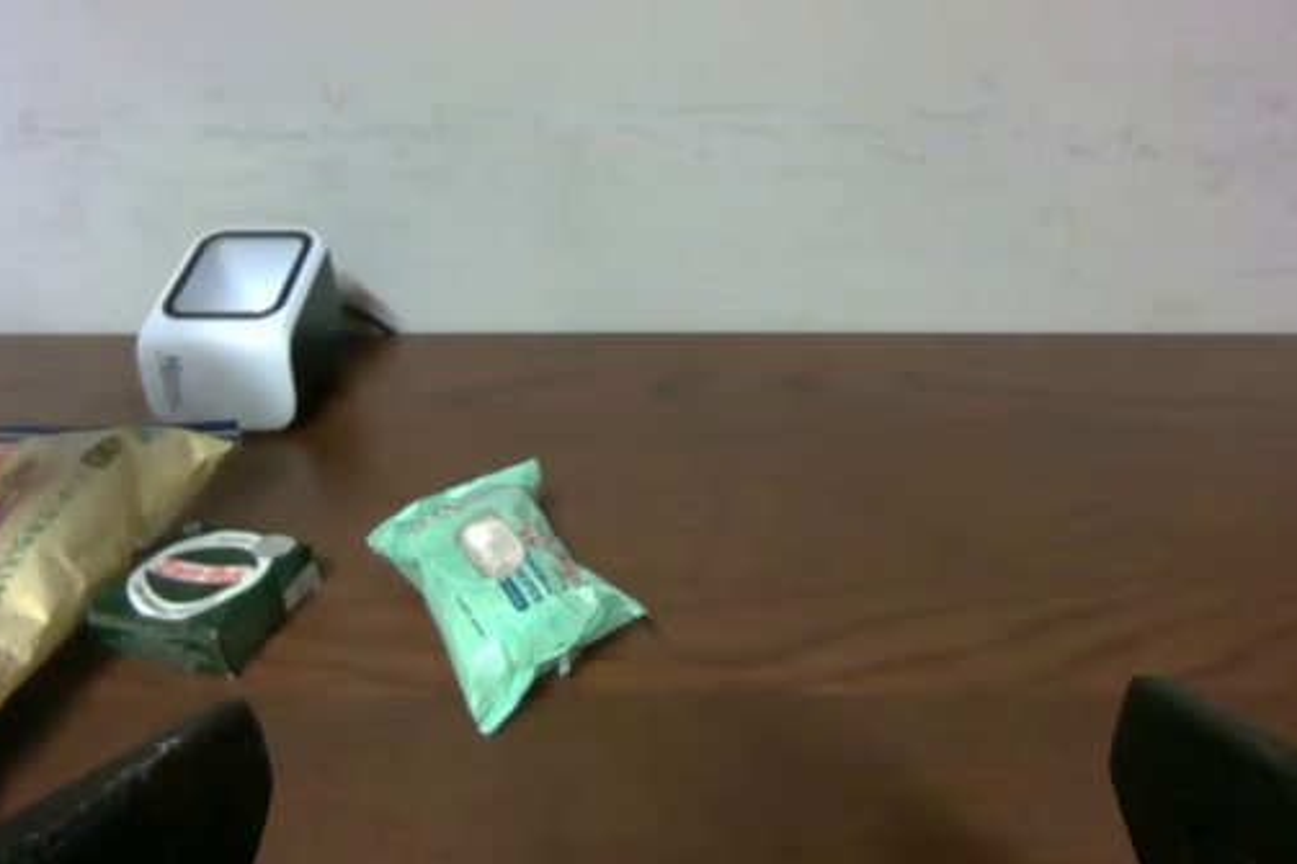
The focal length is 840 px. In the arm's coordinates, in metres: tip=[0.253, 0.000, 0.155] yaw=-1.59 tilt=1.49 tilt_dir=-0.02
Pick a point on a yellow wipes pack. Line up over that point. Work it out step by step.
Yellow wipes pack: at (45, 514)
Where the gripper would land: below the image
Offset right in the image ≈ -0.260 m
Offset up in the image ≈ 0.219 m
Image right, in the arm's axes = (cos(yaw), sin(yaw)) = (cos(-1.59), sin(-1.59)) = (-0.019, -1.000)
Image up, in the arm's axes = (-sin(yaw), cos(yaw)) = (1.000, -0.019)
Move = offset right × image right + offset up × image up = -0.260 × (-0.019, -1.000) + 0.219 × (1.000, -0.019) = (0.224, 0.256) m
New position = tip + move = (0.253, 0.000) + (0.224, 0.256) = (0.477, 0.256) m
Distance to move = √(0.224² + 0.256²) = 0.340 m
Lined up to begin with (within 0.02 m)? 0.340 ≥ 0.02, so no
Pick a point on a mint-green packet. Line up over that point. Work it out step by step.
Mint-green packet: at (519, 604)
Where the gripper would land: below the image
Offset right in the image ≈ -0.059 m
Offset up in the image ≈ 0.182 m
Image right, in the arm's axes = (cos(yaw), sin(yaw)) = (cos(-1.59), sin(-1.59)) = (-0.019, -1.000)
Image up, in the arm's axes = (-sin(yaw), cos(yaw)) = (1.000, -0.019)
Move = offset right × image right + offset up × image up = -0.059 × (-0.019, -1.000) + 0.182 × (1.000, -0.019) = (0.183, 0.056) m
New position = tip + move = (0.253, 0.000) + (0.183, 0.056) = (0.436, 0.056) m
Distance to move = √(0.183² + 0.056²) = 0.191 m
Lined up to begin with (within 0.02 m)? 0.191 ≥ 0.02, so no
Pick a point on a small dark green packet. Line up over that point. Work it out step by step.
Small dark green packet: at (204, 597)
Where the gripper would land: below the image
Offset right in the image ≈ -0.185 m
Offset up in the image ≈ 0.190 m
Image right, in the arm's axes = (cos(yaw), sin(yaw)) = (cos(-1.59), sin(-1.59)) = (-0.019, -1.000)
Image up, in the arm's axes = (-sin(yaw), cos(yaw)) = (1.000, -0.019)
Move = offset right × image right + offset up × image up = -0.185 × (-0.019, -1.000) + 0.190 × (1.000, -0.019) = (0.194, 0.181) m
New position = tip + move = (0.253, 0.000) + (0.194, 0.181) = (0.447, 0.181) m
Distance to move = √(0.194² + 0.181²) = 0.265 m
Lined up to begin with (within 0.02 m)? 0.265 ≥ 0.02, so no
